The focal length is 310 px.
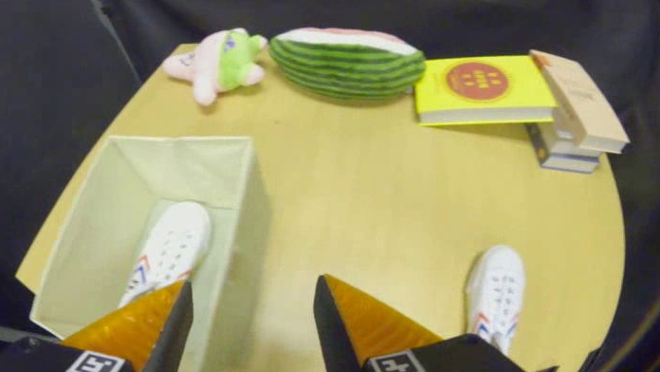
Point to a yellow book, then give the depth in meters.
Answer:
(481,88), 0.486 meters

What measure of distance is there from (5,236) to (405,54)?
1191 mm

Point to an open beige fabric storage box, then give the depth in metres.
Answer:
[107, 213], 0.302 metres

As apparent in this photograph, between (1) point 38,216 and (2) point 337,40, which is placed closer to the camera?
(2) point 337,40

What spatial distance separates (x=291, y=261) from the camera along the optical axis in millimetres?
406

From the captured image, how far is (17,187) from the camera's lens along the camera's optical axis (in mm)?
532

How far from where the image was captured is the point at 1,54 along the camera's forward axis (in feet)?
1.105

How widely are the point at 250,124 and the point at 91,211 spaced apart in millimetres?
349

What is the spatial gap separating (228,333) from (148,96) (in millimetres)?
677

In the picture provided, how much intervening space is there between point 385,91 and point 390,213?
244mm

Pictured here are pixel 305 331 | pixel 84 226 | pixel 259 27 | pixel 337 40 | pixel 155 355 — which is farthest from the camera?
pixel 259 27

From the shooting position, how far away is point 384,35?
47.9cm

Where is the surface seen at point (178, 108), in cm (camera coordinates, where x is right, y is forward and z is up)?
(-32.9, 59.6, 19.6)

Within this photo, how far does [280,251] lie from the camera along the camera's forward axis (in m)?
0.413

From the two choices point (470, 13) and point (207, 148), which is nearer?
point (207, 148)

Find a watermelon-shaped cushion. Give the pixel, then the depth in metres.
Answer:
(348,64), 0.469 metres

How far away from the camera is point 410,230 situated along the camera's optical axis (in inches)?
16.77

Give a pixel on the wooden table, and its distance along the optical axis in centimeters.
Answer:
(391, 213), 44.2 centimeters

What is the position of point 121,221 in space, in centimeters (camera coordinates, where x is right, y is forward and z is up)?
(-26.6, 33.0, -6.1)

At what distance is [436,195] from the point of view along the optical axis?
45.4 cm

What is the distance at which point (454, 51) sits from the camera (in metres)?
0.643
